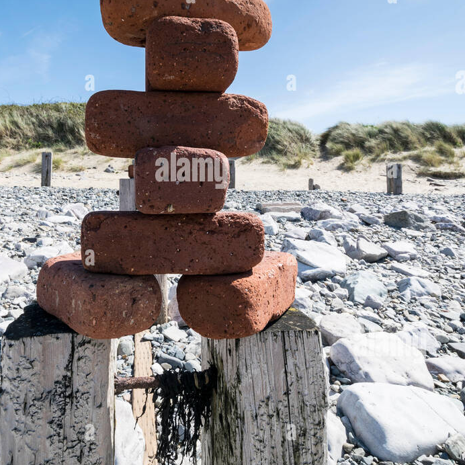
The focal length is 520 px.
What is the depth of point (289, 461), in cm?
57.5
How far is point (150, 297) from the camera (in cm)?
58.3
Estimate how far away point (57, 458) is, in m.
0.55
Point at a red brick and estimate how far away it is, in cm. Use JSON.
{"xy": [171, 242], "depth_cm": 60.2}
